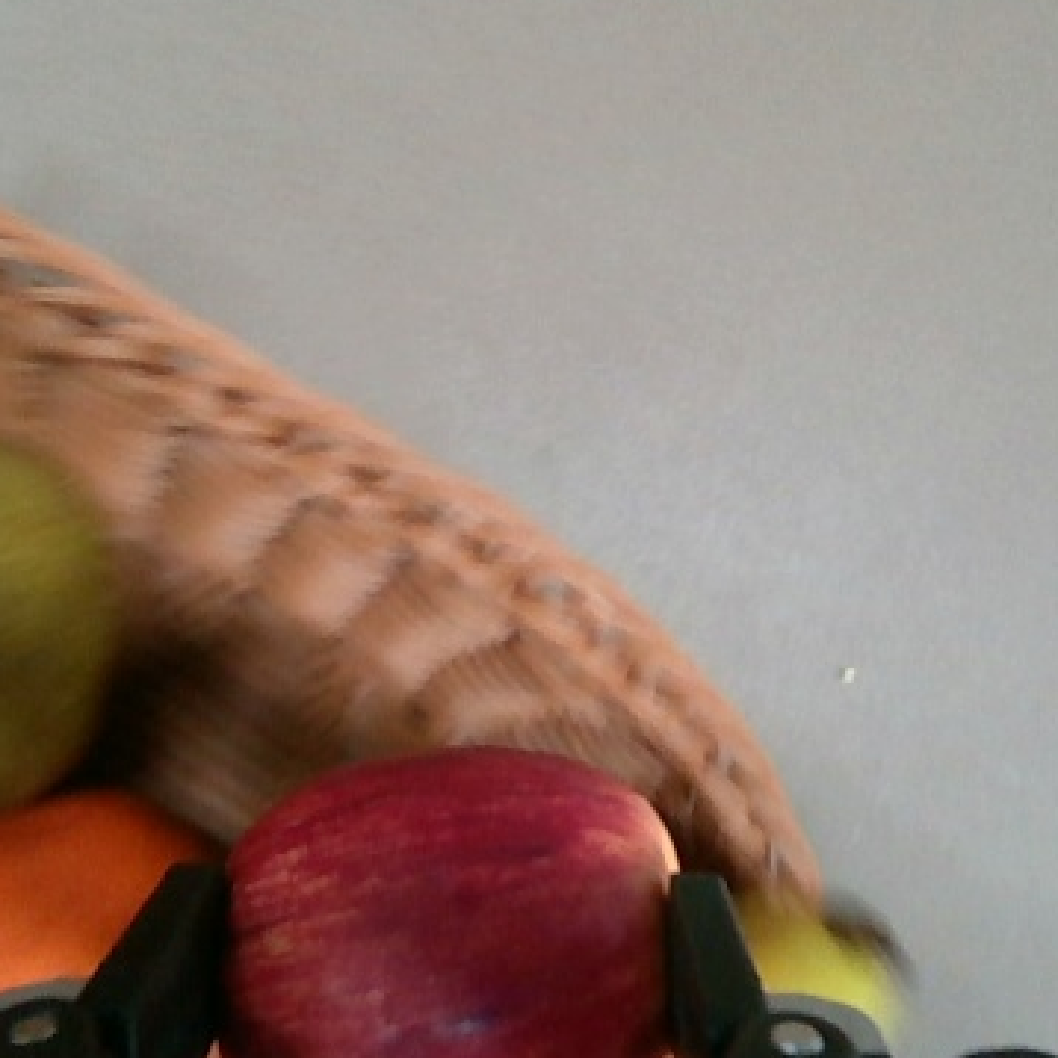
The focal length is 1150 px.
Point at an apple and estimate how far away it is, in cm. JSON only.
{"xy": [444, 1041], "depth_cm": 12.9}
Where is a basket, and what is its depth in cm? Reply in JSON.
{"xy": [335, 598], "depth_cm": 21.7}
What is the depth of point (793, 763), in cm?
28.8
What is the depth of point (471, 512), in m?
0.195
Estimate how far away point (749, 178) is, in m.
0.273
